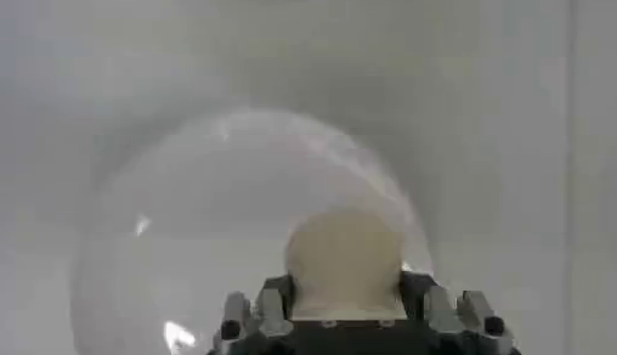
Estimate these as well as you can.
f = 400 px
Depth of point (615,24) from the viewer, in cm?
Approximately 40.3cm.
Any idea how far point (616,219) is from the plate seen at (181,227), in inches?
Approximately 16.6in.
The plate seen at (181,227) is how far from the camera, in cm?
Approximately 34.8cm.
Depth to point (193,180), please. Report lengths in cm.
Approximately 35.1cm.
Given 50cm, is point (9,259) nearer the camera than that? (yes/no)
Yes.
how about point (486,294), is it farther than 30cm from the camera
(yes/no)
Yes.
